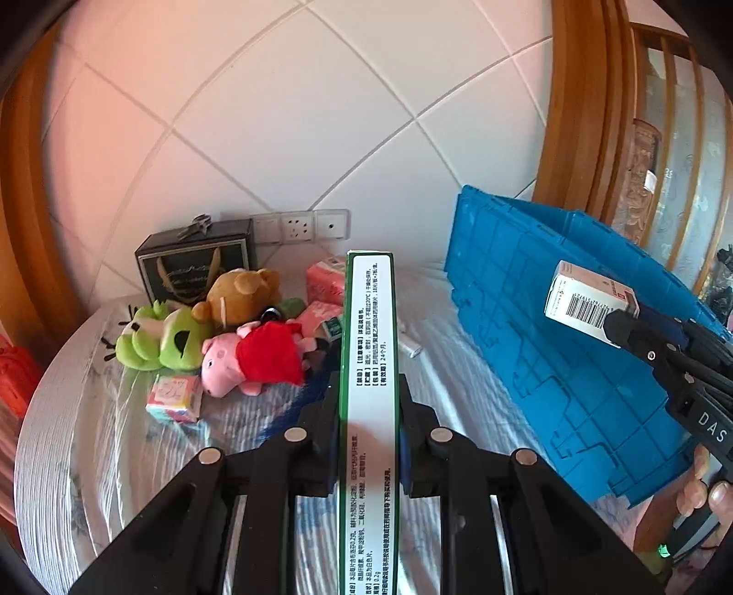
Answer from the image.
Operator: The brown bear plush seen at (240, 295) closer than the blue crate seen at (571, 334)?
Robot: No
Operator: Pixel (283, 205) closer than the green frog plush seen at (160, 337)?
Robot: No
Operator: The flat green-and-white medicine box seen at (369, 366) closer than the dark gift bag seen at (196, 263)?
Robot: Yes
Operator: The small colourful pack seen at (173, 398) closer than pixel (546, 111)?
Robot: Yes
